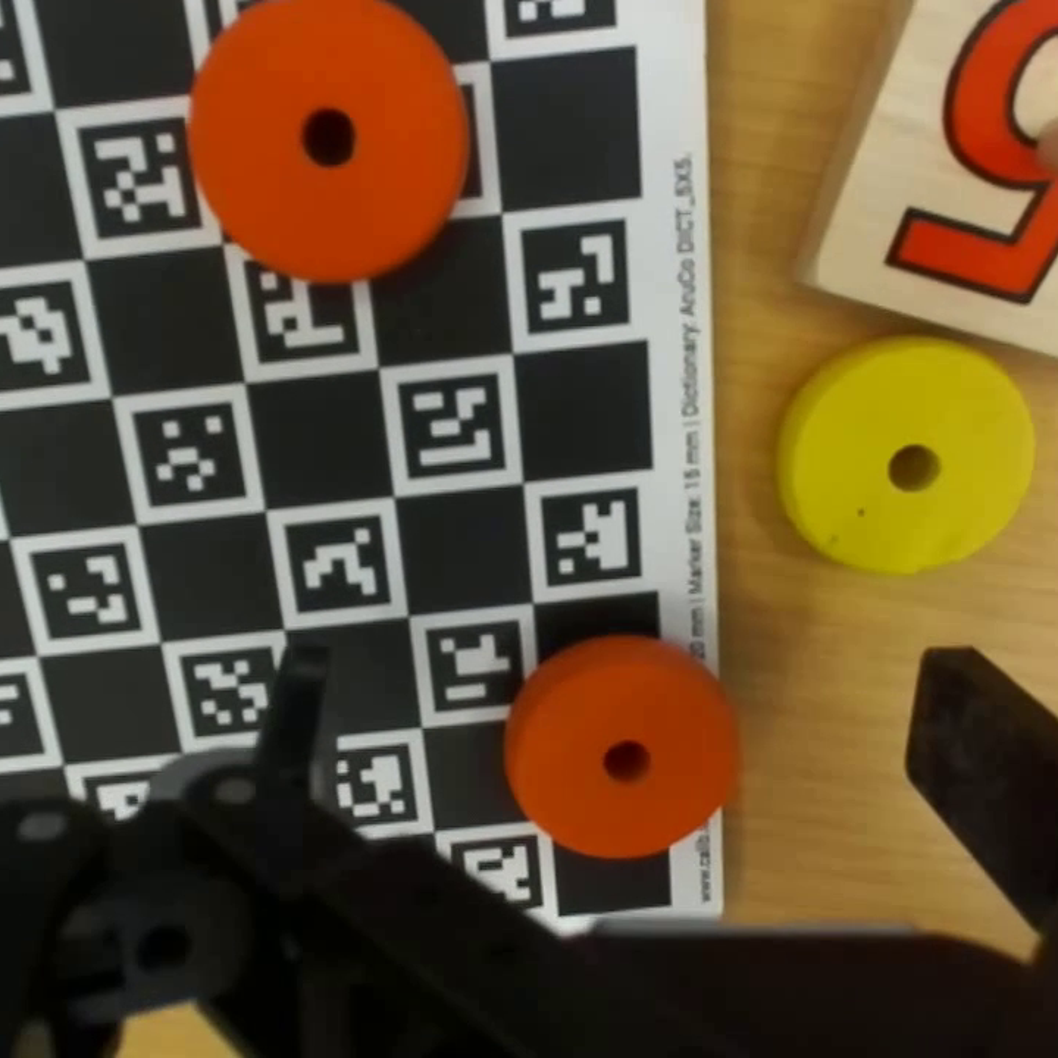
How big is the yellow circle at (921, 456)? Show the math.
Actual size ≈ 3.8 cm
Opposite edges: (778, 456), (1035, 456)
Apparent size = 1035 − 778 = 257 px
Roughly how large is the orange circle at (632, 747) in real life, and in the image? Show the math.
Actual size ≈ 3.7 cm
Opposite edges: (503, 747), (738, 747)
Apparent size = 738 − 503 = 235 px
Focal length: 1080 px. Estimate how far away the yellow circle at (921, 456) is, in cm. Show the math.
Distance from the camera = focal length × actual size / apparent size = 1080 × 3.8 / 257 = 16.0 cm
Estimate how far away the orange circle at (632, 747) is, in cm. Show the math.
Distance from the camera = focal length × actual size / apparent size = 1080 × 3.7 / 235 = 17.0 cm
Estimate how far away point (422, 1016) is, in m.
0.081
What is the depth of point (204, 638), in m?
0.172
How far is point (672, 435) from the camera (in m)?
0.164
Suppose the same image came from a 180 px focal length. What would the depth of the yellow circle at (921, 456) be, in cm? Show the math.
Distance from the camera = focal length × actual size / apparent size = 180 × 3.8 / 257 = 2.7 cm
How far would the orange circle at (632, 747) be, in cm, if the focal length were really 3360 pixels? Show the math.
Distance from the camera = focal length × actual size / apparent size = 3360 × 3.7 / 235 = 52.9 cm
